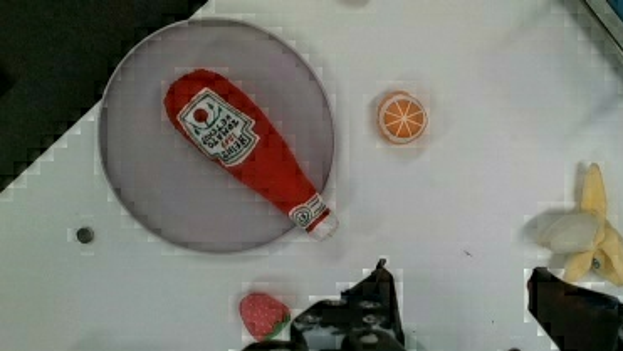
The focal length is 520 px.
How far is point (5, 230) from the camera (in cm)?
55.8
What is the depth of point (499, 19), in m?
0.559
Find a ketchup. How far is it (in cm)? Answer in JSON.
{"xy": [247, 153], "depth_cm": 49.5}
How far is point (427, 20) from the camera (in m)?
0.559
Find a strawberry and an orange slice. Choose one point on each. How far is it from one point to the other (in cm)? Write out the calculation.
Strawberry: pixel (264, 316), depth ≈ 54.3 cm
Orange slice: pixel (402, 118), depth ≈ 54.4 cm
Gap in the image plane ≈ 25.3 cm
Depth gap = 54.4 - 54.3 = 0.1 cm
Total distance = √(gap in the image plane² + depth gap²) = √(25.3² + 0.1²) = 25.3 cm
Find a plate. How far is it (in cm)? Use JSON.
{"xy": [151, 202], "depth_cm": 54.0}
